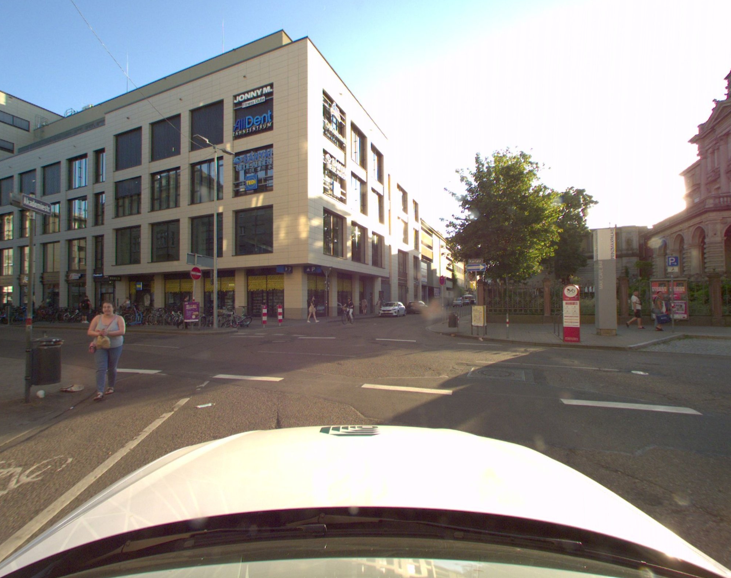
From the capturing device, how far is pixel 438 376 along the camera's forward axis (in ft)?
23.9

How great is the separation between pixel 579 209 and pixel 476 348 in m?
52.9

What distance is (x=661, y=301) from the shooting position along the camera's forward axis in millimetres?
16124

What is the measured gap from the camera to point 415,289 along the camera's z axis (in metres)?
58.6

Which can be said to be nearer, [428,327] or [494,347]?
[494,347]

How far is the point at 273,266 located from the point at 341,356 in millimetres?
16343

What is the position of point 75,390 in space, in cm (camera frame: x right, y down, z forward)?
(-524, 180, 607)

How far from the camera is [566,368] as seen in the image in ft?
27.0

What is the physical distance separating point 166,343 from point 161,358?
365cm

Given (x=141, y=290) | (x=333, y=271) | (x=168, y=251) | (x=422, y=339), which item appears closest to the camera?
(x=422, y=339)

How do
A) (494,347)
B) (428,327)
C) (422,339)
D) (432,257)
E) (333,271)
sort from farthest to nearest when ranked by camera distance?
(432,257)
(333,271)
(428,327)
(422,339)
(494,347)

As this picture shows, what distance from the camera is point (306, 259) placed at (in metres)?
23.6

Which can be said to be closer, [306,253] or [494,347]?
[494,347]

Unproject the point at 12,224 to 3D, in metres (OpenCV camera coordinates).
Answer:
(-42.78, -7.74, 40.41)

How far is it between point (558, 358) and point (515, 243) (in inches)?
463

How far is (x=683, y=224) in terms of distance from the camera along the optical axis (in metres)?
33.2

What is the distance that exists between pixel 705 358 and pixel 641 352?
1455 mm

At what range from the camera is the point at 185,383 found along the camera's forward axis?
6.63m

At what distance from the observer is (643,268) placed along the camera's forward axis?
4832 centimetres

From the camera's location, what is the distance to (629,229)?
5916 centimetres

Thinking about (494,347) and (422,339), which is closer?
(494,347)

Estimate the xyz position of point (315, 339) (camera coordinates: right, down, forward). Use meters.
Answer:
(-2.03, 1.99, 14.09)

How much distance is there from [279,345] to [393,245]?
113ft
